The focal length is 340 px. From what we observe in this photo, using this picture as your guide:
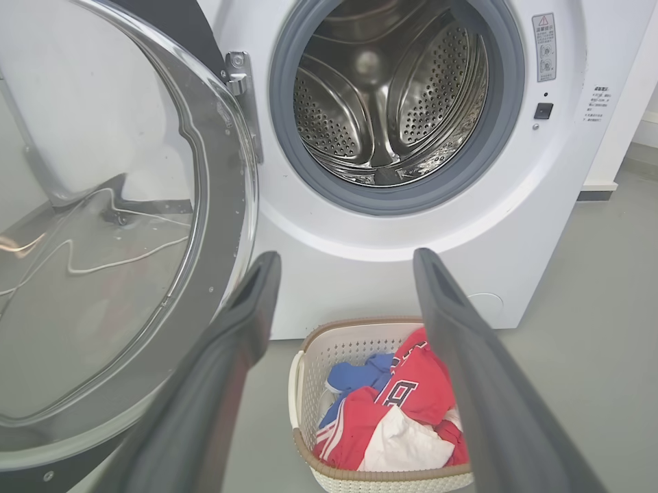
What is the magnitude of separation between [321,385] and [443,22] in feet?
2.51

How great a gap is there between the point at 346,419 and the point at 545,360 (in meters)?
0.46

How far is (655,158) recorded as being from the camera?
1369 mm

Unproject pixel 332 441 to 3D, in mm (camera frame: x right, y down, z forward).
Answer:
(4, 272, 475)

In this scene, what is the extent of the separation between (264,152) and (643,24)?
0.51 metres

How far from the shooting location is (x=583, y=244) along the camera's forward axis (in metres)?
0.96

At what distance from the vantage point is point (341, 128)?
824 mm

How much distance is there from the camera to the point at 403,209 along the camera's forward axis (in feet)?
1.75

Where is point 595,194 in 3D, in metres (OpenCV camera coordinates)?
(0.999, -0.196, 1.156)

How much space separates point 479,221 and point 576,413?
15.94 inches

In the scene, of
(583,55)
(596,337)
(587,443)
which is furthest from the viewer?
(596,337)

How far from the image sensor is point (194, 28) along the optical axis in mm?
322

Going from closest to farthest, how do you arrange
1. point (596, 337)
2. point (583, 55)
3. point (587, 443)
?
point (583, 55) → point (587, 443) → point (596, 337)

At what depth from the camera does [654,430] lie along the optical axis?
20.96 inches

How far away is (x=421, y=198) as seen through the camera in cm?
52.4

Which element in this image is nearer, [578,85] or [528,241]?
[578,85]

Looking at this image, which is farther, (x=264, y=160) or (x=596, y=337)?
(x=596, y=337)

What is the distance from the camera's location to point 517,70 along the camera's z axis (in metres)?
0.41

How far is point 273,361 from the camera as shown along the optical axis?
69.1 centimetres

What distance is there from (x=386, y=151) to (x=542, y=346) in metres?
0.59

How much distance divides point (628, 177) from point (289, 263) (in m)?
1.56

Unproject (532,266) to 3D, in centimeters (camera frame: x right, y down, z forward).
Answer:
(37.1, 3.7, 58.5)

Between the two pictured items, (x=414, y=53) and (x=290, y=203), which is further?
(x=414, y=53)
